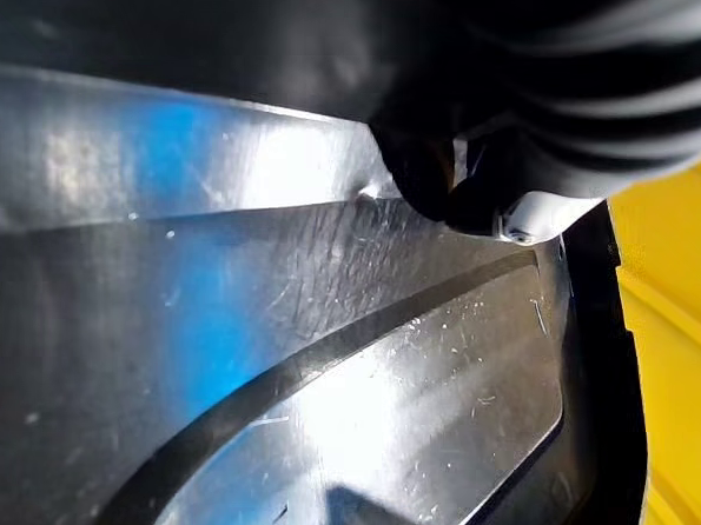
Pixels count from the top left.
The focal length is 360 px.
Input: How far apart, point to point, are point (245, 310) and point (293, 331)? Use m. A rough figure will do. Digits only.
Output: 0.01
Input: Can you tell how far point (271, 381) is from the camera? Use m. A rough figure will do. Digits only.
Output: 0.07
Input: From where this photo was taken, how far away is point (239, 78)? Use m. A rough figure will do. Digits only.
Output: 0.06
Input: Estimate depth: point (293, 331). Use m. A rough figure will do. Digits only.
Output: 0.07
Input: What is the distance between the camera and point (245, 310)? Use m. A rough figure will do. Digits only.
Output: 0.06
Input: In the actual world, point (285, 478) is how far from point (271, 381)? Use m. A rough figure will do. Digits only.
Output: 0.02
Input: what depth is point (249, 231) at
Use m. A rough figure will do. Digits only.
Output: 0.06
